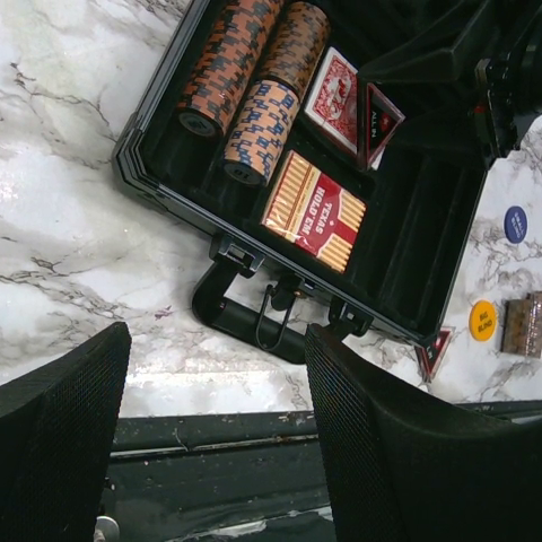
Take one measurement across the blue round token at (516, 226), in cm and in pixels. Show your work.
Physical span ≈ 4.6 cm
Endpoints: (516, 207), (516, 243)
Span in pixels = 243 - 207 = 36 px
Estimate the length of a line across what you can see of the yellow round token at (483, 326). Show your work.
Physical span ≈ 4.9 cm
Endpoints: (483, 300), (483, 341)
Span in pixels = 341 - 300 = 41 px
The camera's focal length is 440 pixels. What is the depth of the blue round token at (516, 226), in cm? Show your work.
Depth = focal length · physical span / span in pixels = 440 · 4.6 / 36 = 56.2 cm
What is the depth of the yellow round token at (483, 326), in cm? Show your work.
Depth = focal length · physical span / span in pixels = 440 · 4.9 / 41 = 52.6 cm
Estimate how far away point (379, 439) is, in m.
0.075
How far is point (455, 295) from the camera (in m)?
0.501
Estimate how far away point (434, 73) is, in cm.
28.6
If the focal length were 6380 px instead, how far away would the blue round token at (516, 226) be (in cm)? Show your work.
Depth = focal length · physical span / span in pixels = 6380 · 4.6 / 36 = 815.2 cm
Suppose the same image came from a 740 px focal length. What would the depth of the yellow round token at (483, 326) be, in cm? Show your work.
Depth = focal length · physical span / span in pixels = 740 · 4.9 / 41 = 88.4 cm
